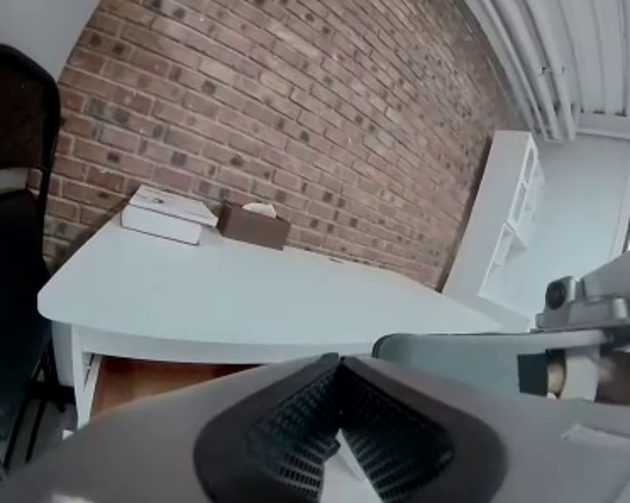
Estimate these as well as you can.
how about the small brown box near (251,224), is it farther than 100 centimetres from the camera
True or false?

False.

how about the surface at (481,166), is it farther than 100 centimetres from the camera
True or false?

True.

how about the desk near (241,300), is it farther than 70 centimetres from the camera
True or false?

False.

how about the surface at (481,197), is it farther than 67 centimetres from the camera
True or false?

True.

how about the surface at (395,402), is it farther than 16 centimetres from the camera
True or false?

False.

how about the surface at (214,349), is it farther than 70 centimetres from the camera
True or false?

False.

